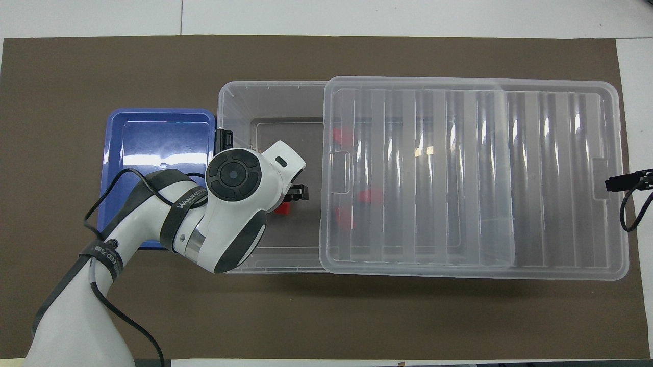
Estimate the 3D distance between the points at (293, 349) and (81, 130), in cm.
75.0
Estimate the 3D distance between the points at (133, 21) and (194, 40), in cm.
17.8
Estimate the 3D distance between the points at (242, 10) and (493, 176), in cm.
73.6
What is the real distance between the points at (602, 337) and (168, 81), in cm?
121.5
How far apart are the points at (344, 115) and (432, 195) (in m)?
0.23
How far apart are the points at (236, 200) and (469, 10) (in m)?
0.82
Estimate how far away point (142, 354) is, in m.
0.81
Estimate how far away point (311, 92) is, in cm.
88.6
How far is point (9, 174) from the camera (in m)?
0.87
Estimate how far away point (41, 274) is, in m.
0.84
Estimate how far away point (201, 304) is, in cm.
82.2
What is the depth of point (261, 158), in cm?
48.2
